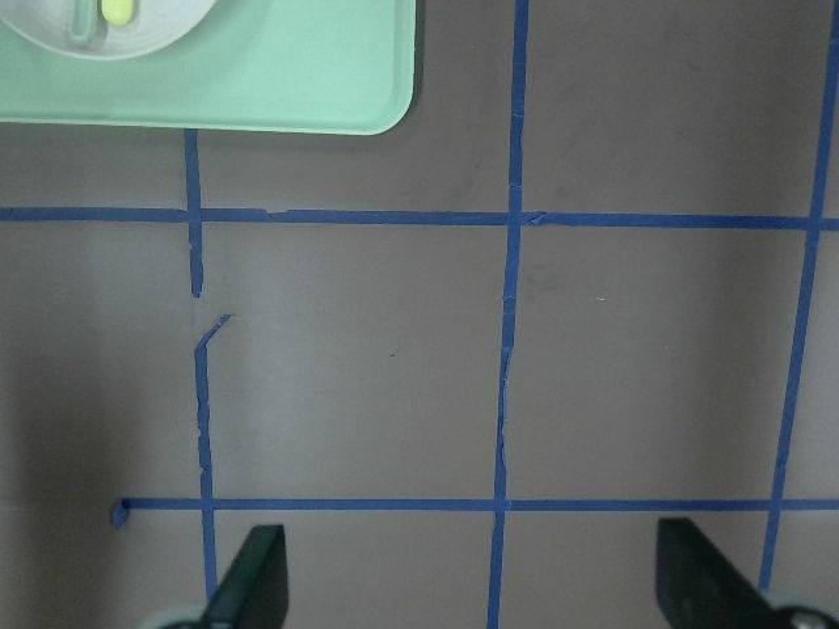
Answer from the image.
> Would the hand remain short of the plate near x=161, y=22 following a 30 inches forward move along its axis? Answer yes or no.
No.
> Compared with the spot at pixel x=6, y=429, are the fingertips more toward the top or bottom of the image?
Bottom.
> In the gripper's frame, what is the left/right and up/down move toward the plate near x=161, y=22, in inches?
Left by 7.9 inches, up by 9.3 inches.
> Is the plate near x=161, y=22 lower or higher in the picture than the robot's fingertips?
Higher.
